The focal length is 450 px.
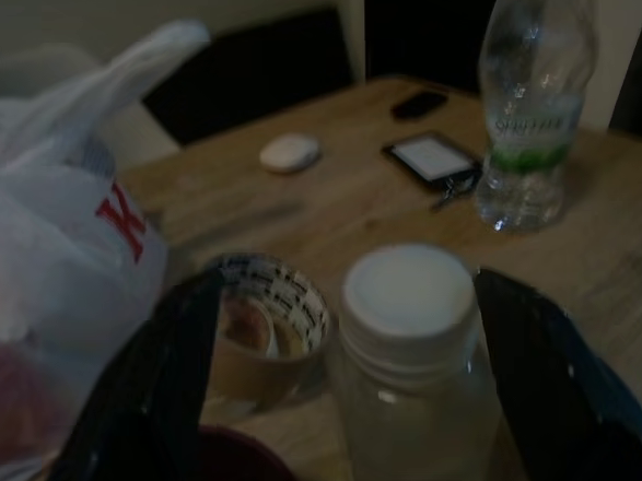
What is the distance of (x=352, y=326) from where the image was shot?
125mm

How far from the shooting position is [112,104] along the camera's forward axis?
27.2cm

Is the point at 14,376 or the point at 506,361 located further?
the point at 14,376

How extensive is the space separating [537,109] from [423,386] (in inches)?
9.19

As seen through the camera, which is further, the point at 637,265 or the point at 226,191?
the point at 226,191

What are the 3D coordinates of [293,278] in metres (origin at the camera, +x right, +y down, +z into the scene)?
(-0.017, 0.023, 0.272)

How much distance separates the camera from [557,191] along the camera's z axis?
325 mm

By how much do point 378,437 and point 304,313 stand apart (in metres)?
0.14

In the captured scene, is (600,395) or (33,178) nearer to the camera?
(600,395)

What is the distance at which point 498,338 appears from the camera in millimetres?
96

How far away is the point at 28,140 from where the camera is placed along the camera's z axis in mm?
253

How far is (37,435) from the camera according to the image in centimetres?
21.4

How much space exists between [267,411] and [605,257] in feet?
0.82

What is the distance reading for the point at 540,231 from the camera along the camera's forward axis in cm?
33.7

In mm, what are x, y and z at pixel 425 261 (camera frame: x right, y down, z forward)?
(31, 6, 131)

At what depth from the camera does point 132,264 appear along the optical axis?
25.2 centimetres

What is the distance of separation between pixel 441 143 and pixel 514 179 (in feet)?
0.51

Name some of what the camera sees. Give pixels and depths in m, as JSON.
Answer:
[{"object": "tape roll", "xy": [261, 320], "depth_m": 0.271}]
